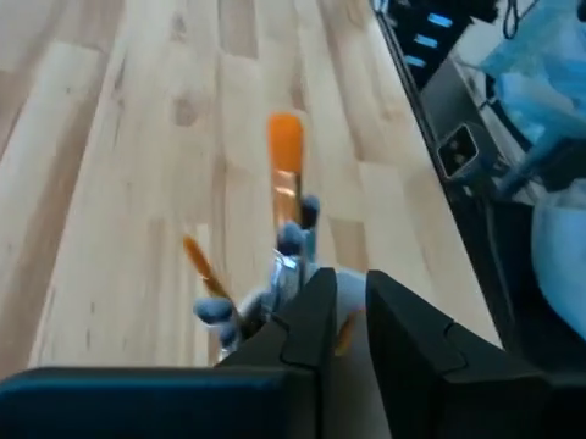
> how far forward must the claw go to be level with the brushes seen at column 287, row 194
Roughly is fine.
3cm
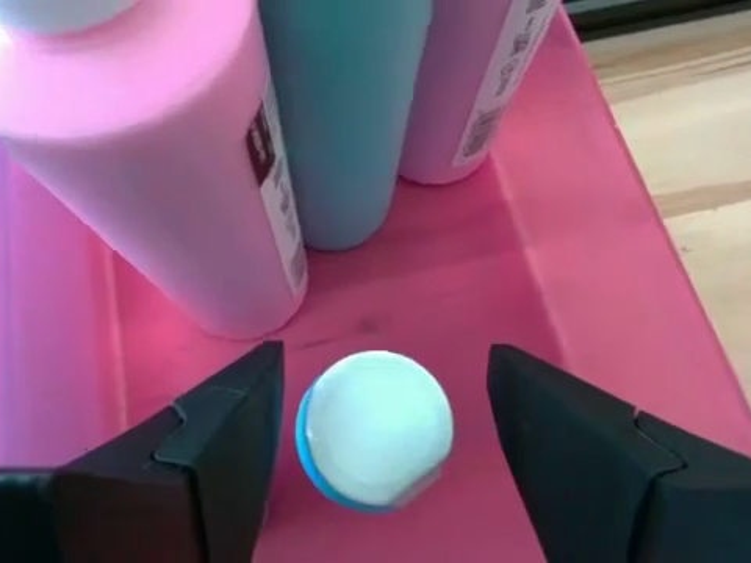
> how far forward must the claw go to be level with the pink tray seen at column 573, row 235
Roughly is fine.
8cm
